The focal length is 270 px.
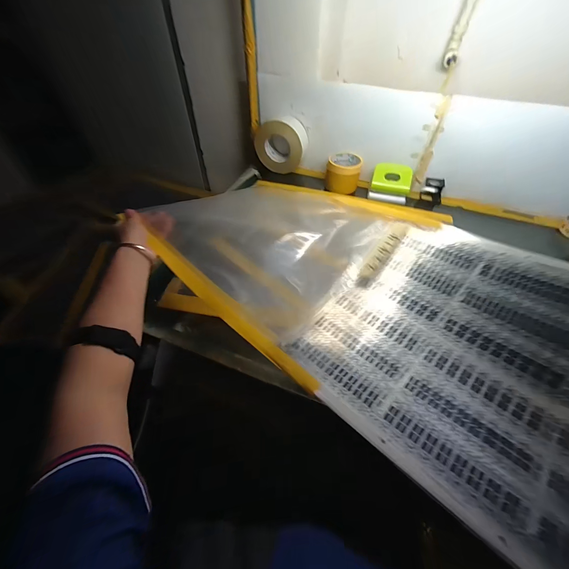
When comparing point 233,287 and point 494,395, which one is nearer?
point 494,395

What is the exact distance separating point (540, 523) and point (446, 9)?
941 millimetres

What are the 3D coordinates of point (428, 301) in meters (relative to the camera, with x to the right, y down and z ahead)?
(0.200, 0.023, 0.367)

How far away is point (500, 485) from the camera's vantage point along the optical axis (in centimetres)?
23.2

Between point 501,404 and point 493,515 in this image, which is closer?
point 493,515

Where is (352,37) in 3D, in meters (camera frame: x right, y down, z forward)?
(0.191, -0.690, 0.740)

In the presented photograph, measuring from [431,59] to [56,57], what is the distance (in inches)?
48.98

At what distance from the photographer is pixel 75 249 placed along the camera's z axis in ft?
3.079

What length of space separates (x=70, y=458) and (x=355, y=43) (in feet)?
3.434

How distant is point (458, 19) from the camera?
618mm

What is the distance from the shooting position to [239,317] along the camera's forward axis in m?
0.393

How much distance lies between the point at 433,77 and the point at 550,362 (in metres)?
0.769

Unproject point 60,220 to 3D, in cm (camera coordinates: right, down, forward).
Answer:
(-74.2, -21.0, 87.6)

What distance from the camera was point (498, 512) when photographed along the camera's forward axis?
8.61 inches

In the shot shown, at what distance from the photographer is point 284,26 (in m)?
0.618

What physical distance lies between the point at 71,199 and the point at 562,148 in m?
1.417

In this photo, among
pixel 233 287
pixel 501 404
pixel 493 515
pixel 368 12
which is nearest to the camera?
pixel 493 515

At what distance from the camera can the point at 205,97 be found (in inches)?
33.89

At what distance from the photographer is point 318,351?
1.117ft

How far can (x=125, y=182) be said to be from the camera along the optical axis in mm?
1082

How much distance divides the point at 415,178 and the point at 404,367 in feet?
2.006

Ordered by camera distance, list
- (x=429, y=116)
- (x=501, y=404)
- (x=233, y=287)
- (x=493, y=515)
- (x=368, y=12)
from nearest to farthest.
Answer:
(x=493, y=515) < (x=501, y=404) < (x=233, y=287) < (x=429, y=116) < (x=368, y=12)

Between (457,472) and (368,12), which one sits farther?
(368,12)
